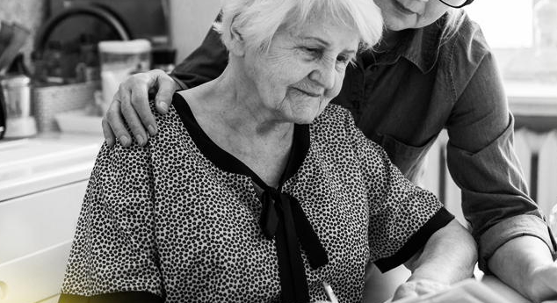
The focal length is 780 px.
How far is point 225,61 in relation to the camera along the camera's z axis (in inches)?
60.4

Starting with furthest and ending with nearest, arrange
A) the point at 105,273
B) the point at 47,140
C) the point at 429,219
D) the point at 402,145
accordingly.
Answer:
1. the point at 47,140
2. the point at 402,145
3. the point at 429,219
4. the point at 105,273

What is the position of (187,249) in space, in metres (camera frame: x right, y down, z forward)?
(-0.13, 0.14, 1.10)

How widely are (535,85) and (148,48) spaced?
1.45 meters

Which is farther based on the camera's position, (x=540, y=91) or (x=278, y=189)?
(x=540, y=91)

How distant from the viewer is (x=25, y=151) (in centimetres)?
241

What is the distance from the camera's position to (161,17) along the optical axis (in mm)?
2805

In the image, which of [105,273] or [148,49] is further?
[148,49]

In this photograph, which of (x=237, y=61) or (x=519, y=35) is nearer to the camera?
(x=237, y=61)

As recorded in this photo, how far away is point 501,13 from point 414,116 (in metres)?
1.77

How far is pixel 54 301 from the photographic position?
1244 millimetres

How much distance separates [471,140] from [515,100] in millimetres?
1367

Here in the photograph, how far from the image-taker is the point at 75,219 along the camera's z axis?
7.38ft

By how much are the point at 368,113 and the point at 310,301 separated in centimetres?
49

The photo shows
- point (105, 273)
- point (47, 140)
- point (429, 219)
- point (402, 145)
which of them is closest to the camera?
point (105, 273)

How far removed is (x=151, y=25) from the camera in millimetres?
2829

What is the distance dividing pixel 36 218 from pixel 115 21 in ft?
3.27

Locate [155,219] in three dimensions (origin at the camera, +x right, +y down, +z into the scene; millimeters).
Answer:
(-172, 95, 1109)

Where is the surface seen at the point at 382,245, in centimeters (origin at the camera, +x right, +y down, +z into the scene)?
(17, 16, 130)

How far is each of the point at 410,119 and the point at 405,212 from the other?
28cm

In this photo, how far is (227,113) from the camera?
121 cm

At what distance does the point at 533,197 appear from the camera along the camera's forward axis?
9.48 ft

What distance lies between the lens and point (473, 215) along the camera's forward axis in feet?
4.50
